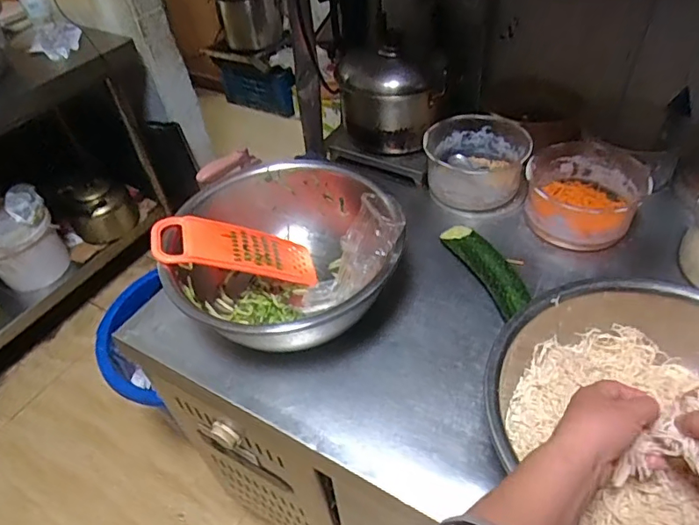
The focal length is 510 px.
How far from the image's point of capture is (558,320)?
1.987ft

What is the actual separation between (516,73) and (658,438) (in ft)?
2.29

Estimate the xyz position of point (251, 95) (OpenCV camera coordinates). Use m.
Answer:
(-0.511, -0.874, 2.658)

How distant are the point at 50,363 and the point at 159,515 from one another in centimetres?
69.8

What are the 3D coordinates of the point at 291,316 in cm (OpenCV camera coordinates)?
(-8.1, 7.6, 71.8)

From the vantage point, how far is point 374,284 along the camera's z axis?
62.5 cm

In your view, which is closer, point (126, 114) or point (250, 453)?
point (250, 453)

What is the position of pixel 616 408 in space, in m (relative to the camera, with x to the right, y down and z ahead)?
(0.228, 0.125, 0.435)

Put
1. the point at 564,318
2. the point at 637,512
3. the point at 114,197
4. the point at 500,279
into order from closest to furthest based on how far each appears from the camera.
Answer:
1. the point at 637,512
2. the point at 564,318
3. the point at 500,279
4. the point at 114,197

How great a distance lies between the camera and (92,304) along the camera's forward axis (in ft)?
6.10

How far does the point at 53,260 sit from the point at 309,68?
1195mm

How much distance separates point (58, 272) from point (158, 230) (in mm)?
1185

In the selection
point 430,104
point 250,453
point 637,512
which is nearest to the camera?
point 637,512

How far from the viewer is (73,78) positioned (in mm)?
1515

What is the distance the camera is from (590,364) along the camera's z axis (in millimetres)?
608

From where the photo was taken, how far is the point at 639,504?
48.5 centimetres

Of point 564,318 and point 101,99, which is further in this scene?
point 101,99

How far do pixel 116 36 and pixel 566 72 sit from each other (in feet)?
4.21

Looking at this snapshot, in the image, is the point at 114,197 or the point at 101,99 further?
the point at 114,197

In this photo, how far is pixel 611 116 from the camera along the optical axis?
1.13 metres

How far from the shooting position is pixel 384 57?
88.9 cm

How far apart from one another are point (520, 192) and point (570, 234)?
116 millimetres

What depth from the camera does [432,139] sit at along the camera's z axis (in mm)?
907
